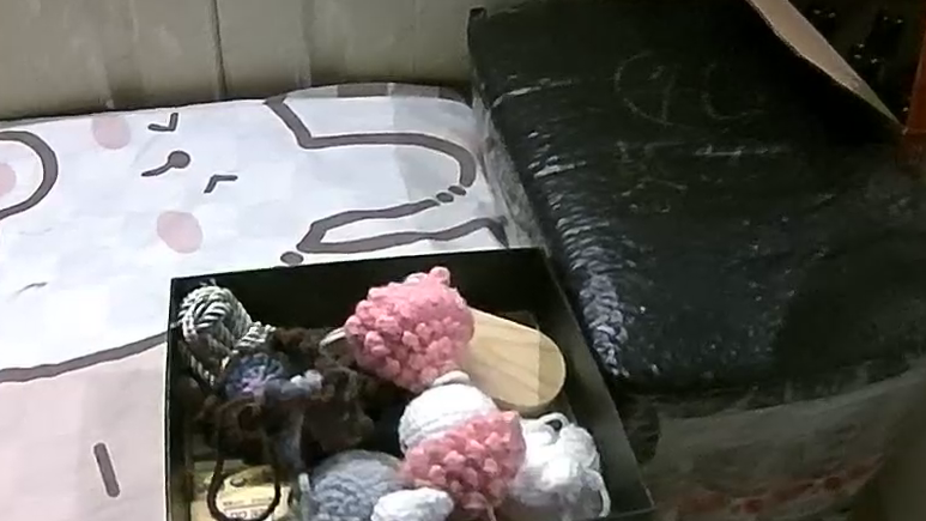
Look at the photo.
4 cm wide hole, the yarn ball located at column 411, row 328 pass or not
No
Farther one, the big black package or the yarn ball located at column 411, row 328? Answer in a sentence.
The big black package is the more distant one.
